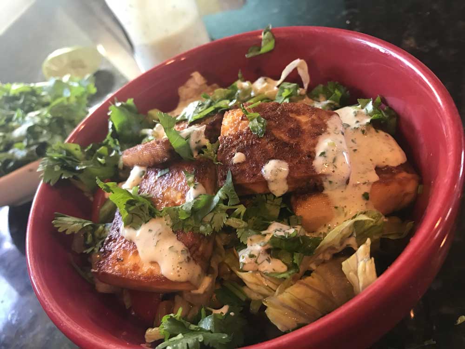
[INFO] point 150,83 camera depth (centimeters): 31.6
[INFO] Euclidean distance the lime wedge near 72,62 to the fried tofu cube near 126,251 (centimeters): 24.6
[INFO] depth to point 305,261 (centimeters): 23.0
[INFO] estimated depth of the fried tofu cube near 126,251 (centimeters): 24.8
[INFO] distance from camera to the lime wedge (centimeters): 45.3
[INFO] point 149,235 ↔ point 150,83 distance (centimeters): 10.3
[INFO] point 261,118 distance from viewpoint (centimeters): 24.9
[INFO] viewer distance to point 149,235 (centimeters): 24.2
